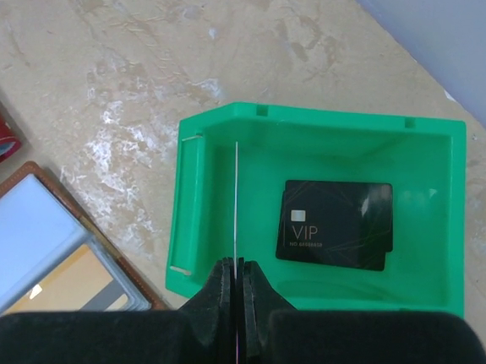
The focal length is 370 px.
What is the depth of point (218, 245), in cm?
27.9
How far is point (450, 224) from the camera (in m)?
0.213
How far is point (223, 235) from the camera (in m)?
0.285
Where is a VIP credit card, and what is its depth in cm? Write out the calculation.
Position in the image: (337, 214)
Endpoints: (280, 222), (391, 227)
Size in the image = sqrt((391 - 280)^2 + (227 - 222)^2) = 111 px
True size ≈ 8.8 cm
Distance from the camera = focal length * true size / size in the image = 370 * 8.8 / 111 = 29.3 cm
